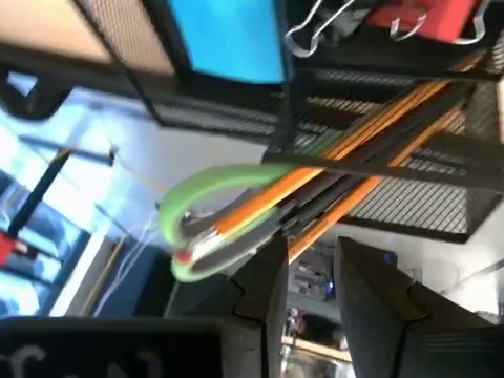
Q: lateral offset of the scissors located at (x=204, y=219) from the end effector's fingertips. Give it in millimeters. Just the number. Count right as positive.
-43
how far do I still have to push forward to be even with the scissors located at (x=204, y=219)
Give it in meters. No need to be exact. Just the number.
0.04
